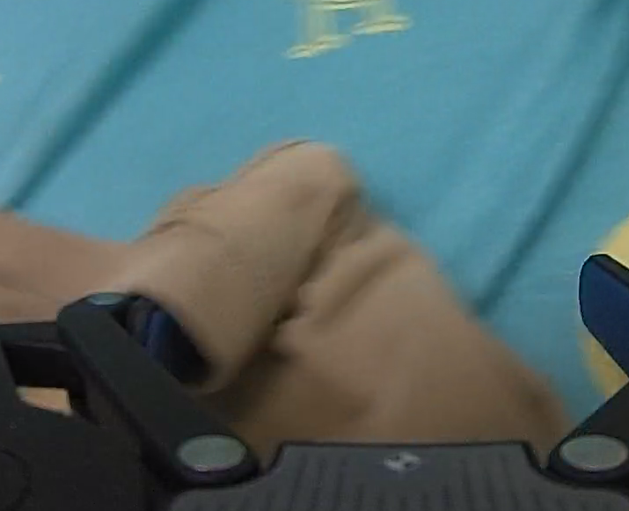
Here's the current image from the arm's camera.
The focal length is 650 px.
**Question:** Does this frame include the garment? (yes/no)
**Answer:** Yes.

**Question:** Compute the depth of pixel x=404, y=339 in camera coordinates. Answer in cm.
**Answer:** 13.4

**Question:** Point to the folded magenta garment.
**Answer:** No folded magenta garment in this image.

